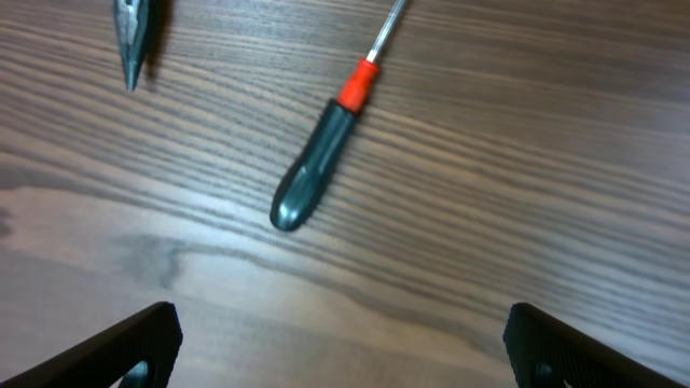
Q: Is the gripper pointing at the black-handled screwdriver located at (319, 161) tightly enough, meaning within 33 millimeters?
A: yes
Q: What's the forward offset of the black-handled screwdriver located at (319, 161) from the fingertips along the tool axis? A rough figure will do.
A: approx. 95 millimeters
